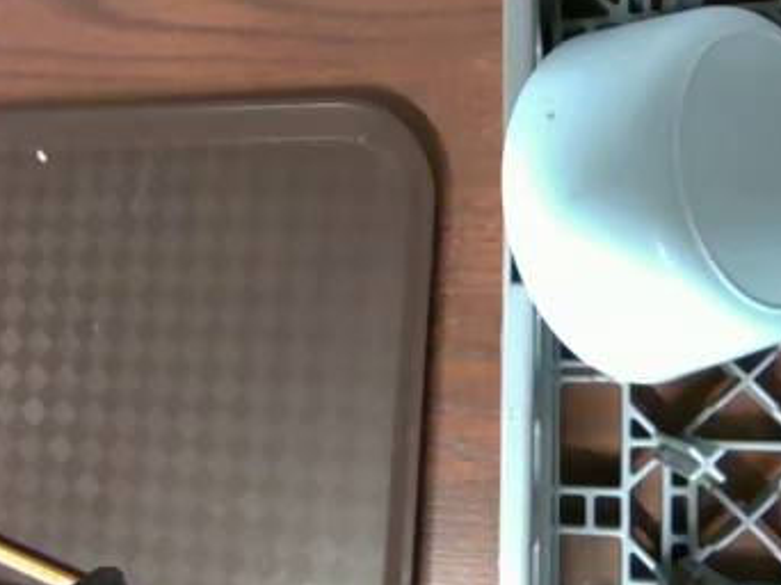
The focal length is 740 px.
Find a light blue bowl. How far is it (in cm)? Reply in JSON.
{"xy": [679, 179], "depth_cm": 19.5}
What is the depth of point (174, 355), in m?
0.360
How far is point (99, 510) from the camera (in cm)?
36.5
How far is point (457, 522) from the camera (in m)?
0.322
